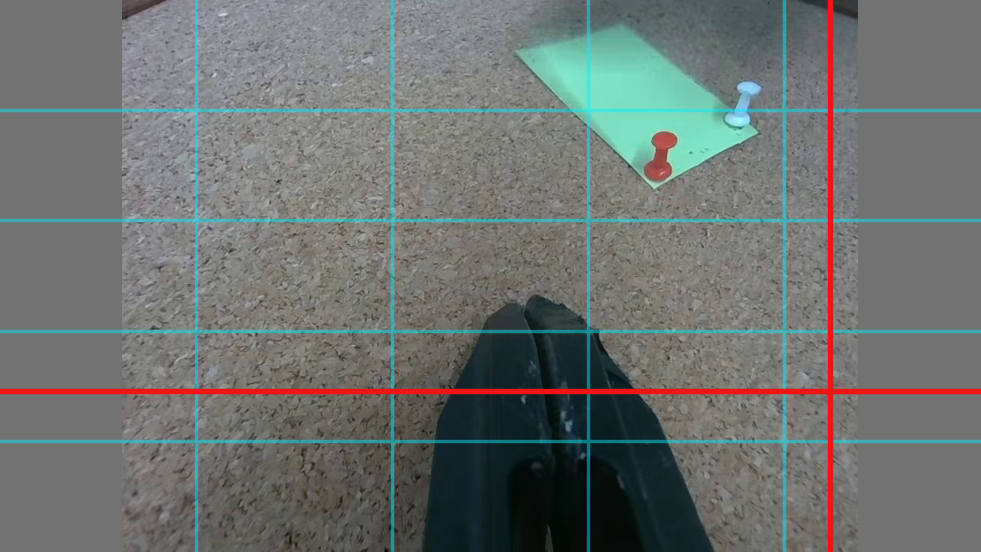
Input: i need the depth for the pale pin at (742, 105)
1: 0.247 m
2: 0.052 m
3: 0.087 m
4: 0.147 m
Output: 4: 0.147 m
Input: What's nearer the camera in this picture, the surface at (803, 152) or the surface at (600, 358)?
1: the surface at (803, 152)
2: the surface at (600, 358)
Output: 2: the surface at (600, 358)
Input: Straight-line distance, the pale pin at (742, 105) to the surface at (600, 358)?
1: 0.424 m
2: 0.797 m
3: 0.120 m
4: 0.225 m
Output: 3: 0.120 m
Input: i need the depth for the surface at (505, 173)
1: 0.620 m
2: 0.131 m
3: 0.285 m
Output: 2: 0.131 m
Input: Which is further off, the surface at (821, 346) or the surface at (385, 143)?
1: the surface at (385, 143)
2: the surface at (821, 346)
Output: 1: the surface at (385, 143)
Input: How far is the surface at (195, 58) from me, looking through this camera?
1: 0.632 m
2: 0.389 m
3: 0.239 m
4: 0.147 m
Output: 4: 0.147 m
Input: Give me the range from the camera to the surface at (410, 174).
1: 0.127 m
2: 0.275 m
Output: 1: 0.127 m
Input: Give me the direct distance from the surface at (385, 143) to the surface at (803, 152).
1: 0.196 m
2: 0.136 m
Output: 2: 0.136 m
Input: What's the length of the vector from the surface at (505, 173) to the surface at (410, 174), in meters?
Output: 0.027 m
